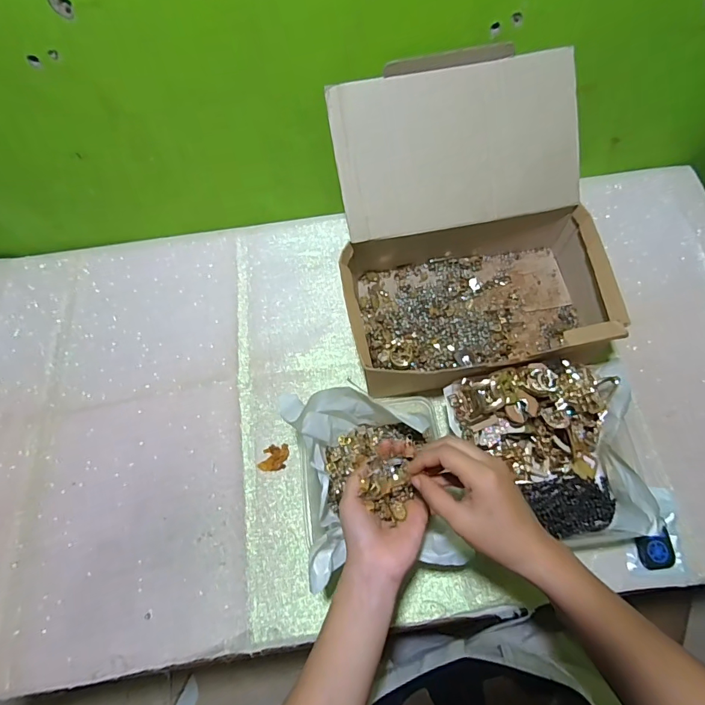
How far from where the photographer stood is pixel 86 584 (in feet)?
1.770

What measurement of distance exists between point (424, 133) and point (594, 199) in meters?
0.320

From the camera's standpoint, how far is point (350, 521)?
407 millimetres

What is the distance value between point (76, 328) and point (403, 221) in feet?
1.690

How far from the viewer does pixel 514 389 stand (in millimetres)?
491

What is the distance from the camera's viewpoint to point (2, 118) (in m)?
0.558

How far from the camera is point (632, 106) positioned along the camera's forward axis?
597mm

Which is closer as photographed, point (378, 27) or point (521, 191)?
point (378, 27)

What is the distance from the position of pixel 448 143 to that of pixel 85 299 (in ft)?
1.938

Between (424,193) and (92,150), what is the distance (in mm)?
440

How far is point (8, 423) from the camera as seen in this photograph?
2.084 ft

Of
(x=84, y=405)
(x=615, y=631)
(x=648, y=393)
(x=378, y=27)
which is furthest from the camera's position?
(x=84, y=405)

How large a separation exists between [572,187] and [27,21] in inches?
25.01

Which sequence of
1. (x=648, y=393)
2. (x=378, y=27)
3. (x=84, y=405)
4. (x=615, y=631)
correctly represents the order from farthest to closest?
1. (x=84, y=405)
2. (x=648, y=393)
3. (x=378, y=27)
4. (x=615, y=631)

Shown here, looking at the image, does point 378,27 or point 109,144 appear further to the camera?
point 109,144

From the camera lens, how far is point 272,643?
0.495 metres

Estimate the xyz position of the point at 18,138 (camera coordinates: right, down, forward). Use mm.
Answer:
(-421, -273, 582)

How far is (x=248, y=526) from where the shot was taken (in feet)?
1.821

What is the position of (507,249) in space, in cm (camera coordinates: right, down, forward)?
(24.8, -16.4, 67.6)

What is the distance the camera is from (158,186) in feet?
2.134

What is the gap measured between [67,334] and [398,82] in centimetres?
59.0

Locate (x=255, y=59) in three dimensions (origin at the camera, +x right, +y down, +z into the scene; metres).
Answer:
(-0.110, -0.338, 0.507)

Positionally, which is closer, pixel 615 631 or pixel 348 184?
pixel 615 631
